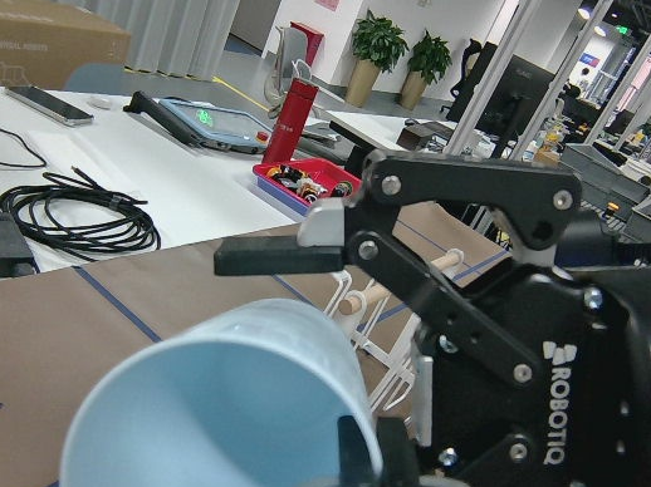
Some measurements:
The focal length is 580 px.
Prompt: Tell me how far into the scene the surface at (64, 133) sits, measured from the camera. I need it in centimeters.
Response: 111.1 cm

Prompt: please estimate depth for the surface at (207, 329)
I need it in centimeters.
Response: 15.3 cm

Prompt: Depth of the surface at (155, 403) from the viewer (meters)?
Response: 0.176 m

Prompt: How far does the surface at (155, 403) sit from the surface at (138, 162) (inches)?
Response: 40.5 in

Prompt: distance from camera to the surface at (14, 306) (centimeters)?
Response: 56.1 cm

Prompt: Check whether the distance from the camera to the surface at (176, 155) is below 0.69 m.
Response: no

